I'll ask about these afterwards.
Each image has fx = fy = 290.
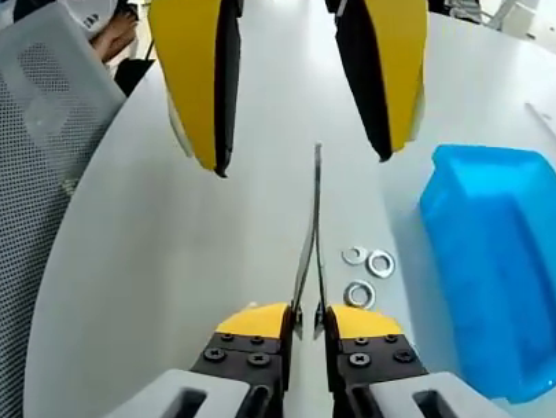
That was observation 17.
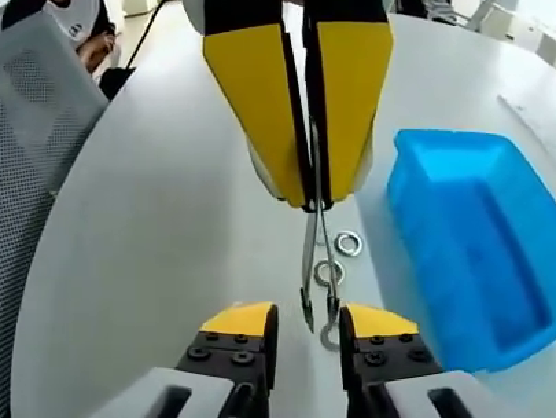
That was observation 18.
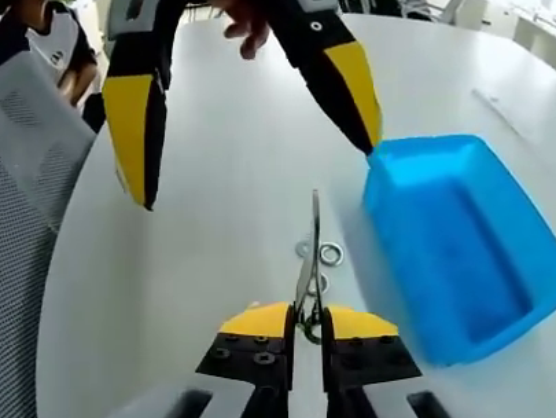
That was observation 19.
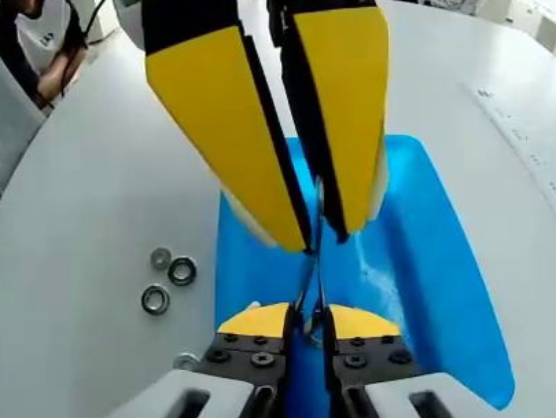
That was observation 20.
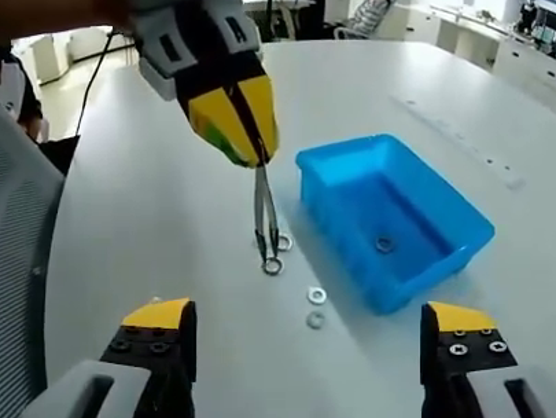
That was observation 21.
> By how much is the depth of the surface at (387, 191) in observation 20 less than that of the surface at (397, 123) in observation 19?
11.4 cm
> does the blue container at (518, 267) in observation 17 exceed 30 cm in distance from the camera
nope
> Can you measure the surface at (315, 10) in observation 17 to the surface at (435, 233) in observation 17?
~52.8 cm
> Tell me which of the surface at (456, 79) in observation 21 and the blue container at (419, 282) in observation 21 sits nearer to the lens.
the blue container at (419, 282) in observation 21
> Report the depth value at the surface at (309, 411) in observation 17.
~12.7 cm
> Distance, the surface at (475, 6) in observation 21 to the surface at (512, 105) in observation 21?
~542.0 cm
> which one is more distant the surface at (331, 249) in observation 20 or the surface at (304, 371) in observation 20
the surface at (331, 249) in observation 20
